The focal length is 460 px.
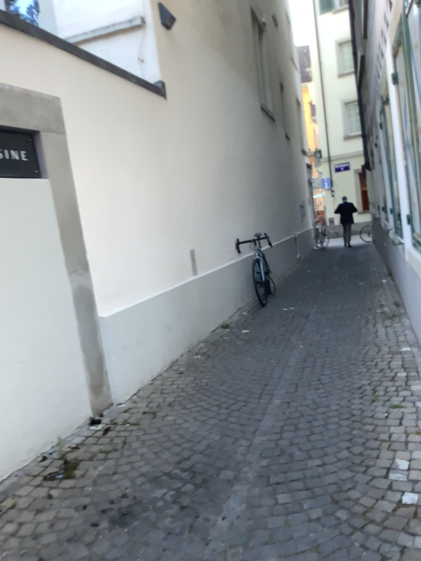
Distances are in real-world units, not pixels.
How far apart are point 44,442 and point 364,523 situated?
1.79 m

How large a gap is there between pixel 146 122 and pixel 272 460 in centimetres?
314

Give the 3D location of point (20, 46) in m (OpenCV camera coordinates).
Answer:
(-1.13, -1.37, 2.77)

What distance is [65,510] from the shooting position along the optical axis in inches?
82.8

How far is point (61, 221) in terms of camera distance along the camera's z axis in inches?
117

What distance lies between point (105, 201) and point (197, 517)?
2287 millimetres

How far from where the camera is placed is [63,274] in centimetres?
297

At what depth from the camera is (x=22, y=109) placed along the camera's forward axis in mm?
2732

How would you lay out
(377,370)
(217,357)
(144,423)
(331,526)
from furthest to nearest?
(217,357)
(377,370)
(144,423)
(331,526)

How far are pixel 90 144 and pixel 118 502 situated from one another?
236 centimetres

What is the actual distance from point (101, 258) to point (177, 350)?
1.45 meters

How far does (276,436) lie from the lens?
263cm

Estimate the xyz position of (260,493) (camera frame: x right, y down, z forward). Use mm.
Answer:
(233, 991, 2102)

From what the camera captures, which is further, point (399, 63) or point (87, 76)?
point (87, 76)

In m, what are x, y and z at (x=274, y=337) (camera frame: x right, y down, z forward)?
(0.66, 0.65, 4.78)

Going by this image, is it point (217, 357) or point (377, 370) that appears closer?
point (377, 370)

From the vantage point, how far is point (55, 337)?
286cm

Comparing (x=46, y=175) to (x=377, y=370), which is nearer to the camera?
(x=46, y=175)

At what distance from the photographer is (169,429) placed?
284 cm

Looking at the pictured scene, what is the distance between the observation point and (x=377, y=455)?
222 centimetres

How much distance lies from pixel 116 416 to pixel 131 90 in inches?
107

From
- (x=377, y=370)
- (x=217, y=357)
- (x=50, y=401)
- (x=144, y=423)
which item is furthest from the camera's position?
(x=217, y=357)

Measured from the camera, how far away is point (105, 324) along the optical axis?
3295 millimetres
